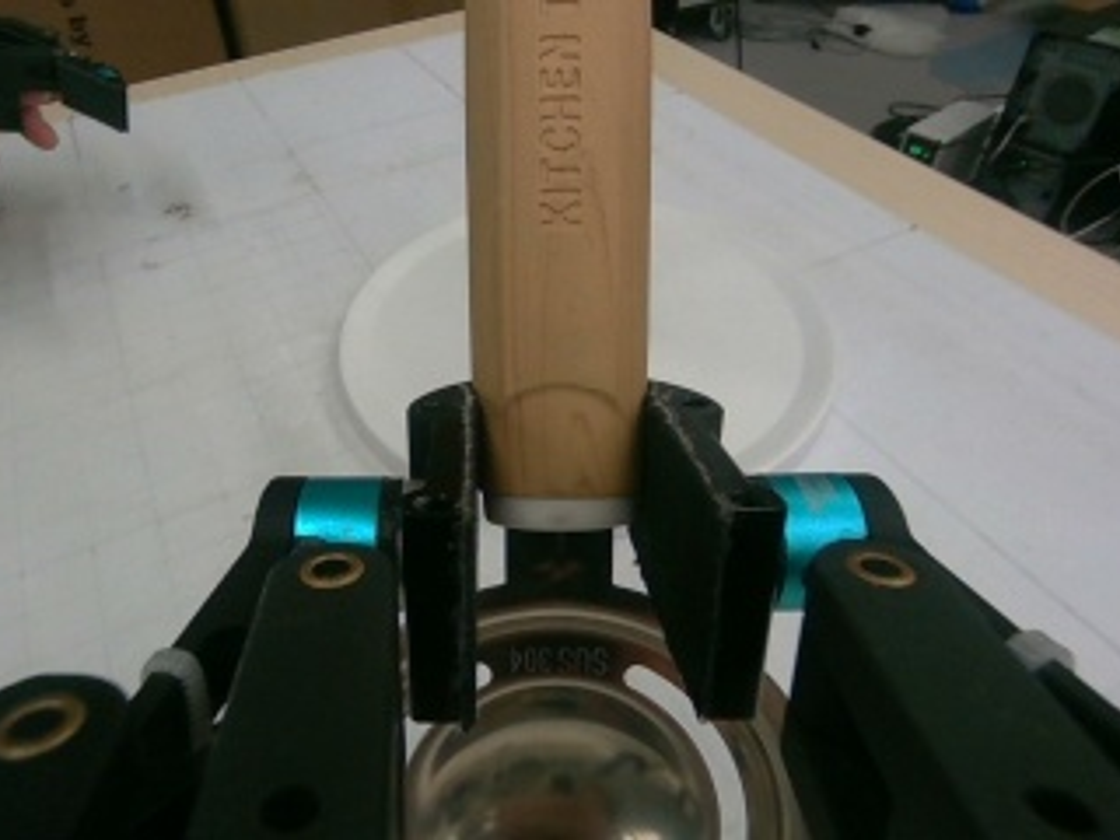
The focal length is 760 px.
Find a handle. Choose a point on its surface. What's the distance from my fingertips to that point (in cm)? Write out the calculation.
Where the fingertips would meet: at (539, 463), depth ≈ 11.2 cm
Handle: at (554, 50), depth ≈ 9.5 cm
Forward = object depth - fingertip depth = 9.5 - 11.2 = -1.7 cm
Right of the fingertips ≈ 0.1 cm
Down from the fingertips ≈ -5.3 cm
Total distance = √(forward² + right² + down²) = √((-1.7)² + 0.1² + (-5.3)²) = 5.6 cm
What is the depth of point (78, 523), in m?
0.281
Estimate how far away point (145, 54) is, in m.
1.770
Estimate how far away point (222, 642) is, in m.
0.069
